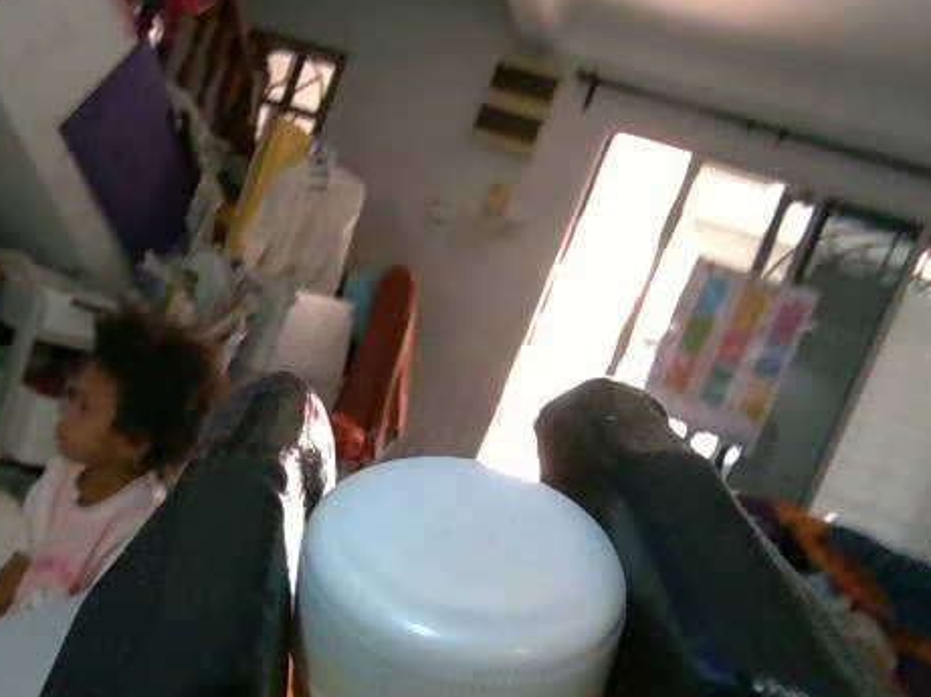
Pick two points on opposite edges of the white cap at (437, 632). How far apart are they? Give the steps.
Physical span ≈ 2.6 cm
Edges: (297, 592), (604, 680)
Span in pixels = √((604 − 297)² + (680 − 592)²) = 319 px
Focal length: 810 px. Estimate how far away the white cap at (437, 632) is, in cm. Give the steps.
Depth = focal length × physical span ÷ span in pixels = 810 × 2.6 ÷ 319 = 6.6 cm
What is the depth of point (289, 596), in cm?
6.8
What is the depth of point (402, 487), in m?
0.07
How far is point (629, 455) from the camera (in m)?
0.08
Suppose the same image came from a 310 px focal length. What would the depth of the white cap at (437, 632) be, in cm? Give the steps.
Depth = focal length × physical span ÷ span in pixels = 310 × 2.6 ÷ 319 = 2.5 cm
